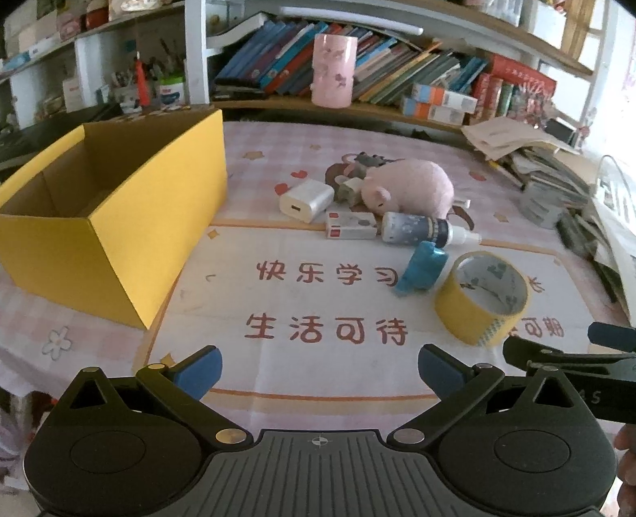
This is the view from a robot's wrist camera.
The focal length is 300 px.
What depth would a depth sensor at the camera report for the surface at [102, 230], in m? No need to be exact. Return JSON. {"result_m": 0.16}
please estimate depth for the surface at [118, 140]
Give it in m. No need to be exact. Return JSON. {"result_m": 0.34}
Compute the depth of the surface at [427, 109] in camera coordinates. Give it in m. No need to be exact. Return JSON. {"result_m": 0.59}
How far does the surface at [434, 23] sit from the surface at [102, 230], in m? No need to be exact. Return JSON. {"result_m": 0.84}
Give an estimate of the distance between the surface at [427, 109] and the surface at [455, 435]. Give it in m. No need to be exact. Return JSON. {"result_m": 0.69}
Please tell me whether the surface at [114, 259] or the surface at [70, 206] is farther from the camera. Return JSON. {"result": "surface at [70, 206]"}
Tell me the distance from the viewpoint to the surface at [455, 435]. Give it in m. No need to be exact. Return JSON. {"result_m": 0.05}
